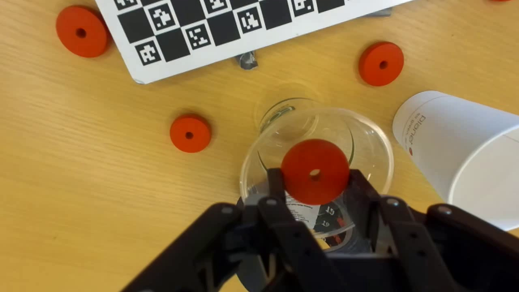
Query: In terms of depth, which comes first from the camera: the orange token at x=381, y=63 or the white cup at x=456, y=135?
Result: The white cup
Query: The black-and-white checkered board at x=175, y=35 — depth?
Result: 220mm
Query: Before I do anything, I need to know how wide the orange token at x=381, y=63 is.
Result: 38mm
Query: Report the point-to-point distance between the black-and-white checkered board at x=175, y=35 and the white cup at x=456, y=135.
Result: 209mm
